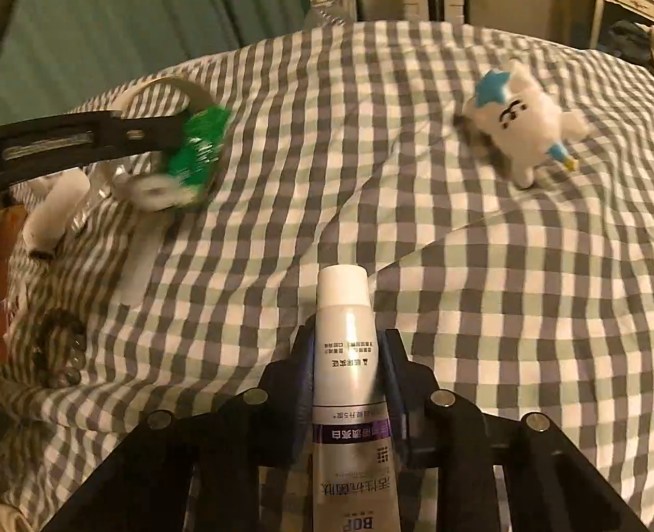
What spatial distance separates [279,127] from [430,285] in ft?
0.487

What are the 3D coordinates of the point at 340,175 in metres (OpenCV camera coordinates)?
(0.007, -0.052, 0.176)

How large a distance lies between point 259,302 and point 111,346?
10.5 centimetres

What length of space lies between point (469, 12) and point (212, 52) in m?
1.454

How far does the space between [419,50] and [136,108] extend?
0.316m

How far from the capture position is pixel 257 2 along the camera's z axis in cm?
138.9

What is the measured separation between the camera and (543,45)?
0.615ft

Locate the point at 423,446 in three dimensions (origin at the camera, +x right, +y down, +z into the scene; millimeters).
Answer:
(21, 42, 62)

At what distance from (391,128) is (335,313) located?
13.0 cm

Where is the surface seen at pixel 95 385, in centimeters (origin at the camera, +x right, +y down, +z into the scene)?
(-14.3, 7.4, 14.8)

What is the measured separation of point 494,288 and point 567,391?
5.7cm

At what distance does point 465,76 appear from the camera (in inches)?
7.06

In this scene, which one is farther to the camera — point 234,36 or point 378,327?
point 234,36

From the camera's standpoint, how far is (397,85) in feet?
0.621

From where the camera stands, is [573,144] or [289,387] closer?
[289,387]

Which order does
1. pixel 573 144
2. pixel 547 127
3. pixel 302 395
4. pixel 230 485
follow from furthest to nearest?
pixel 573 144, pixel 547 127, pixel 302 395, pixel 230 485

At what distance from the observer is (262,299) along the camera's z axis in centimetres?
15.0

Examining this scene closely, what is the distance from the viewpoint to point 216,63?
0.271 m

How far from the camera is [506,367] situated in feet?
0.358

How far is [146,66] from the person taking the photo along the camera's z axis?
1079mm

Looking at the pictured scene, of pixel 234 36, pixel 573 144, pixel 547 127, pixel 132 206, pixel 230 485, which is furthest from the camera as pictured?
pixel 234 36

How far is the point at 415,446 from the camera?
0.204 ft

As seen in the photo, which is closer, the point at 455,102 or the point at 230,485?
the point at 230,485
